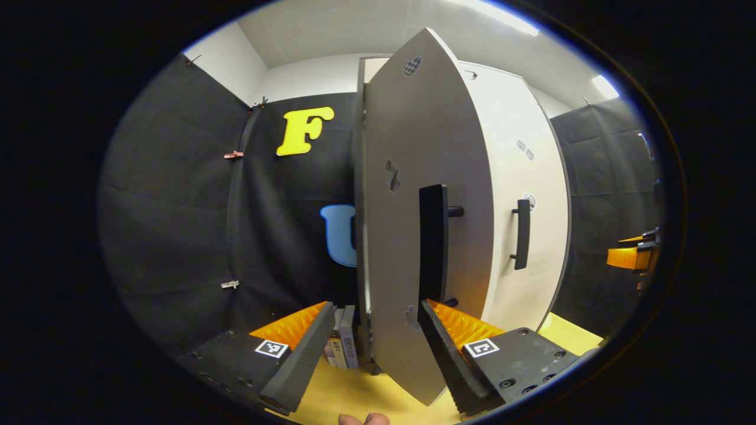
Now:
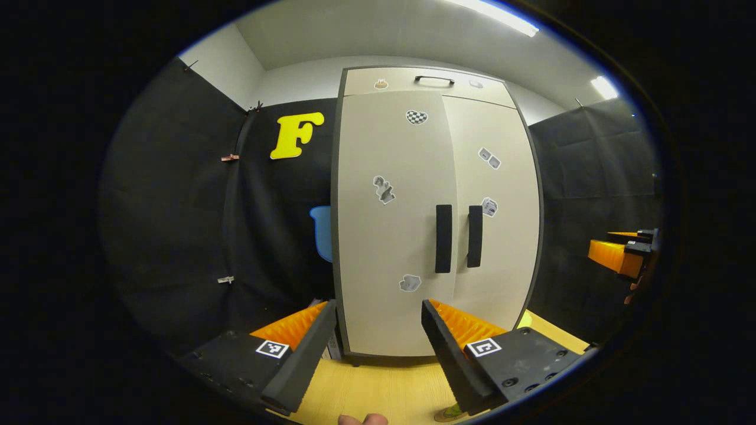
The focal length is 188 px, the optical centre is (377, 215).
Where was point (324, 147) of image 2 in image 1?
[335, 142]
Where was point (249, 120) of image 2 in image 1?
[254, 116]
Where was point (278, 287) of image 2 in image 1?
[286, 293]
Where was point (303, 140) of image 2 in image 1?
[312, 136]
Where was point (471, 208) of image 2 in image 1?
[520, 202]
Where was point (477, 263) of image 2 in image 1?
[524, 265]
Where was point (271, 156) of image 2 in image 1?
[278, 152]
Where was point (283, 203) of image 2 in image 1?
[292, 202]
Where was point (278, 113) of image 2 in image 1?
[284, 108]
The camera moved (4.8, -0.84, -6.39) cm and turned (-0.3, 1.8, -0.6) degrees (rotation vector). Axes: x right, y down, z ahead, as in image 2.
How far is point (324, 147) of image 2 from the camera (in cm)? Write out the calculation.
Same point in image 1: (335, 142)
Lens distortion: too large to triangulate
Depth ≈ 89.8 cm
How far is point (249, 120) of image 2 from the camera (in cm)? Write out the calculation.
Same point in image 1: (254, 116)
Lens distortion: too large to triangulate
Depth ≈ 80.8 cm
